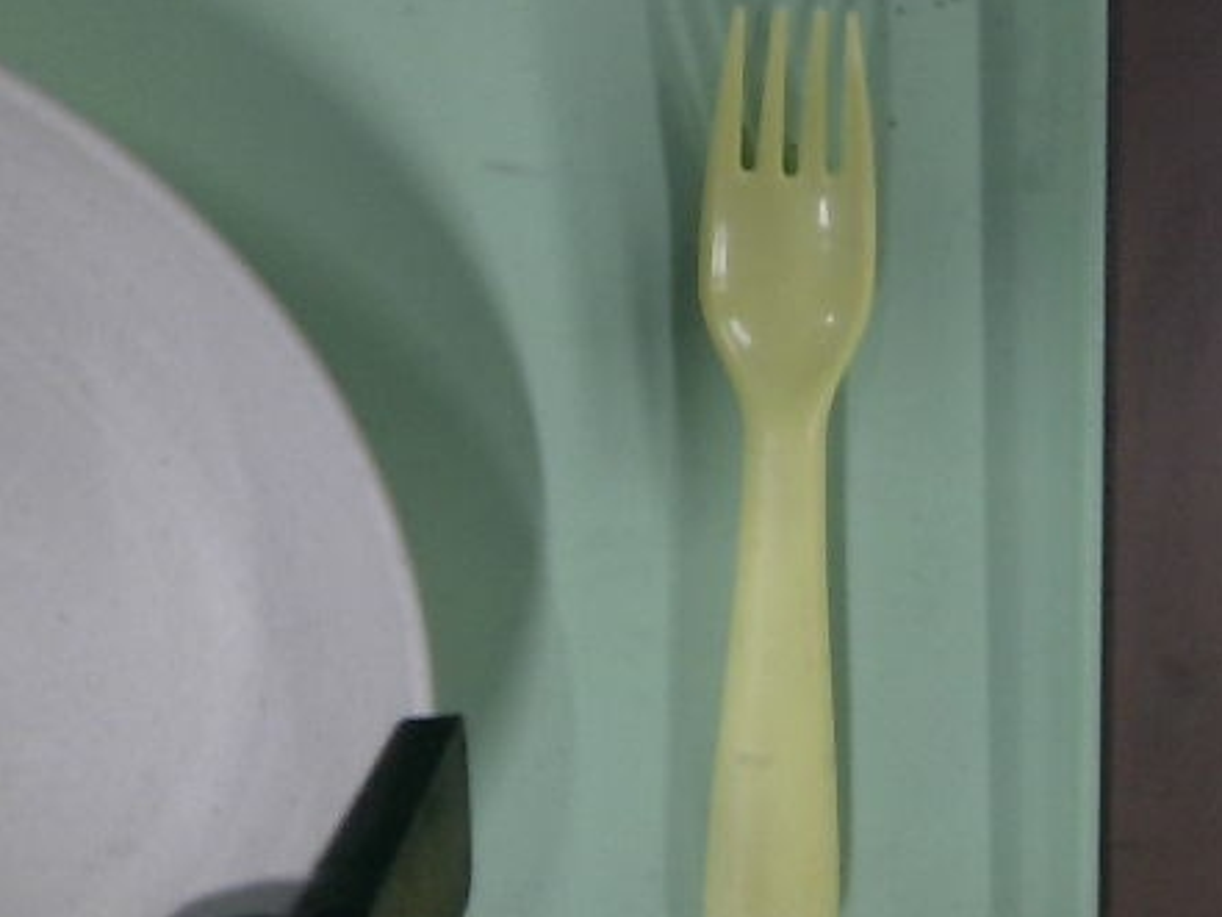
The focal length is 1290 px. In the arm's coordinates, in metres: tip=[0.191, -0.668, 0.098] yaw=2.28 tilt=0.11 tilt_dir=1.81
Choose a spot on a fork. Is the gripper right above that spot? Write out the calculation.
Fork: at (785, 223)
Going straight down, the gripper lands at: (803, 589)
Gap right in the image ≈ -0.002 m
Gap up in the image ≈ 0.060 m
Image right, in the arm's axes = (cos(yaw), sin(yaw)) = (cos(2.28), sin(2.28)) = (-0.651, 0.759)
Image up, in the arm's axes = (-sin(yaw), cos(yaw)) = (-0.759, -0.651)
Move = gap right × image right + gap up × image up = -0.002 × (-0.651, 0.759) + 0.060 × (-0.759, -0.651) = (-0.044, -0.041) m
New position = tip + move = (0.191, -0.668) + (-0.044, -0.041) = (0.147, -0.709) m
Distance to move = √((-0.044)² + (-0.041)²) = 0.060 m
Lined up (within 0.02 m)? 0.060 ≥ 0.02, so no
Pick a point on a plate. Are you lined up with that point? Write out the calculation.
Plate: at (145, 638)
Going straight down, the gripper lands at: (803, 589)
Gap right in the image ≈ -0.111 m
Gap up in the image ≈ -0.009 m
Image right, in the arm's axes = (cos(yaw), sin(yaw)) = (cos(2.28), sin(2.28)) = (-0.651, 0.759)
Image up, in the arm's axes = (-sin(yaw), cos(yaw)) = (-0.759, -0.651)
Move = gap right × image right + gap up × image up = -0.111 × (-0.651, 0.759) + (-0.009) × (-0.759, -0.651) = (0.079, -0.078) m
New position = tip + move = (0.191, -0.668) + (0.079, -0.078) = (0.270, -0.746) m
Distance to move = √(0.079² + (-0.078)²) = 0.111 m
Lined up (within 0.02 m)? 0.111 ≥ 0.02, so no
